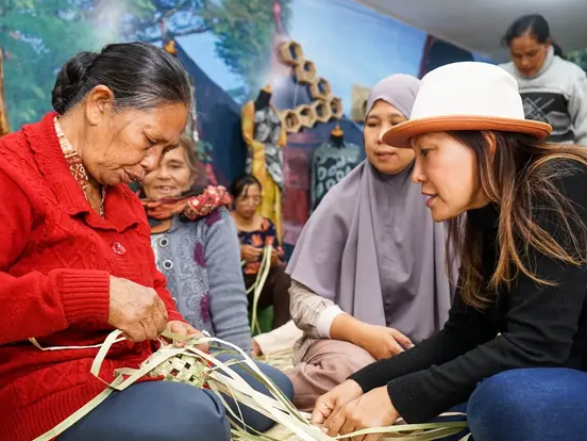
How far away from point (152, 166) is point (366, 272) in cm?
98

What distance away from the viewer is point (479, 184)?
1.44 m

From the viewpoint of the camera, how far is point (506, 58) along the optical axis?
852cm

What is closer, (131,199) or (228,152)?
(131,199)

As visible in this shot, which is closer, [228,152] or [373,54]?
[228,152]

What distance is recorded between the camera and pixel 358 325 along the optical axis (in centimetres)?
212

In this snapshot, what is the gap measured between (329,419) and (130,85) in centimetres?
79

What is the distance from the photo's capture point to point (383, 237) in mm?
2354

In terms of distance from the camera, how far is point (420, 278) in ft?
7.53

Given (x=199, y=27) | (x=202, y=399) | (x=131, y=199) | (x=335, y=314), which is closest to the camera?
(x=202, y=399)

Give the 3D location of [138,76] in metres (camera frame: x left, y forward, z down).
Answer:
(0.31, 1.42, -0.29)

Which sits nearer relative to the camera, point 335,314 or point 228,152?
point 335,314

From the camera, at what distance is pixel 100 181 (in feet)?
4.89

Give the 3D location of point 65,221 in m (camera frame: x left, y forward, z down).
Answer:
(0.42, 1.33, 0.00)

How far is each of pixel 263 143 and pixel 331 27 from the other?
1541 millimetres

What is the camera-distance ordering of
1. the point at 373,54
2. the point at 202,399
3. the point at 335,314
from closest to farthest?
the point at 202,399, the point at 335,314, the point at 373,54

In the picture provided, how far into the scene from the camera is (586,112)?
3.88m

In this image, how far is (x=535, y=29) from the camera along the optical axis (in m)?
3.84

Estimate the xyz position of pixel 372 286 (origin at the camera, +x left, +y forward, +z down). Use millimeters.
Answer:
(-253, 2267, 208)

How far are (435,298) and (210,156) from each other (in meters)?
3.39

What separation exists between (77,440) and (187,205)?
52.2 inches

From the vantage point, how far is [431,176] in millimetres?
1444

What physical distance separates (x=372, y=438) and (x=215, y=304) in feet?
3.77
